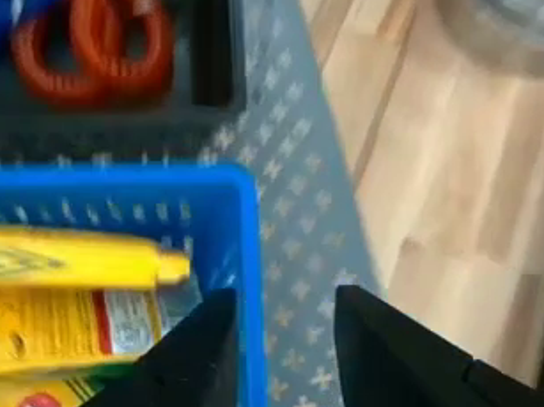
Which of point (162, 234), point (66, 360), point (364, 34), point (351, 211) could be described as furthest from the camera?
point (364, 34)

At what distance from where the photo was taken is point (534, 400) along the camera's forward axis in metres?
0.067

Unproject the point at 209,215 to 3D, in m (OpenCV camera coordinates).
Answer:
(-0.019, 0.004, 0.176)

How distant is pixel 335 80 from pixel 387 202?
0.098 meters

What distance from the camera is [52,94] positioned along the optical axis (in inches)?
8.88

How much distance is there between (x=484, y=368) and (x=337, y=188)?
0.157 metres

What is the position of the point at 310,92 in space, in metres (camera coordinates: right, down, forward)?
(0.016, -0.047, 0.248)

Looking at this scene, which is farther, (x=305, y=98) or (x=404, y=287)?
(x=404, y=287)

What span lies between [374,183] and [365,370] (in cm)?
30.8

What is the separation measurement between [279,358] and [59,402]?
75mm

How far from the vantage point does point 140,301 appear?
0.573ft

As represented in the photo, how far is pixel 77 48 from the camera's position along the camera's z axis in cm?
21.9

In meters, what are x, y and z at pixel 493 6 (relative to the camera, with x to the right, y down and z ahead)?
(0.153, -0.136, 0.410)

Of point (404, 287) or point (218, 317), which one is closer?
point (218, 317)

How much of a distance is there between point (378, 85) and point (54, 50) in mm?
248

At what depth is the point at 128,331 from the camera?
0.169 m

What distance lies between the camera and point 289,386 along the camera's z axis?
0.199 m

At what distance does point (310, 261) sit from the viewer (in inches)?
8.50

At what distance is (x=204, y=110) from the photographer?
7.08 inches

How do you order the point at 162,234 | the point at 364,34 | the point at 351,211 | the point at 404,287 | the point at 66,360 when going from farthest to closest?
the point at 364,34 > the point at 404,287 > the point at 351,211 > the point at 162,234 > the point at 66,360

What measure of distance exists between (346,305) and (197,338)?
31mm

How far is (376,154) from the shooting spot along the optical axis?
399 millimetres
